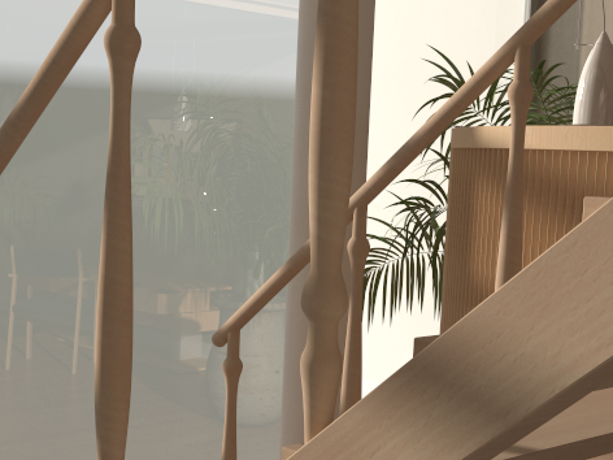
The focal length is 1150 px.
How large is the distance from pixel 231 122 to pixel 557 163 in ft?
9.16

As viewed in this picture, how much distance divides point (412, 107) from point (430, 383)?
475 centimetres

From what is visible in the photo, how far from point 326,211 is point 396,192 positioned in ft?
14.9

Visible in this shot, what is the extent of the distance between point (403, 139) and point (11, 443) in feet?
8.16

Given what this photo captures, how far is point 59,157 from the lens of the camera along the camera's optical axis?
14.7ft

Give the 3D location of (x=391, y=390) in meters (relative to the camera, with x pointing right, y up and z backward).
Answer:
(0.09, -0.17, -1.21)

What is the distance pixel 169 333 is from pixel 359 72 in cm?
218

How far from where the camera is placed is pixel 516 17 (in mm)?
6377

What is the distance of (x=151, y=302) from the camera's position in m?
4.82

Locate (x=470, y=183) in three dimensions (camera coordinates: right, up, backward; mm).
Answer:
(391, 109, -2734)

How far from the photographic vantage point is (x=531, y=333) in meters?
1.08

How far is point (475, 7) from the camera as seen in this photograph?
6128mm

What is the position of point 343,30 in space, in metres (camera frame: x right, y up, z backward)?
(0.04, 0.22, -1.29)

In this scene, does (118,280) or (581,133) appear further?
(581,133)

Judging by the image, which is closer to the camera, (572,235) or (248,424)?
(572,235)

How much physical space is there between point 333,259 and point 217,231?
147 inches

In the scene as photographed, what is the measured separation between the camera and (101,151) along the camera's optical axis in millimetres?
4608

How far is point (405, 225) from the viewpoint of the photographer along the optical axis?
441 centimetres

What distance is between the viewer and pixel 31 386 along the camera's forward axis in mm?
4466

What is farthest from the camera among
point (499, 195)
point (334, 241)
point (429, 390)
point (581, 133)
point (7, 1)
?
point (7, 1)

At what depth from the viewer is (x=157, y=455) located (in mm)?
4902

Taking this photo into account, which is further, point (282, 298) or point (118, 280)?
point (282, 298)

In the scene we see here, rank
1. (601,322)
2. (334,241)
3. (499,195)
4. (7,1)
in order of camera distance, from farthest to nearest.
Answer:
(7,1), (499,195), (334,241), (601,322)
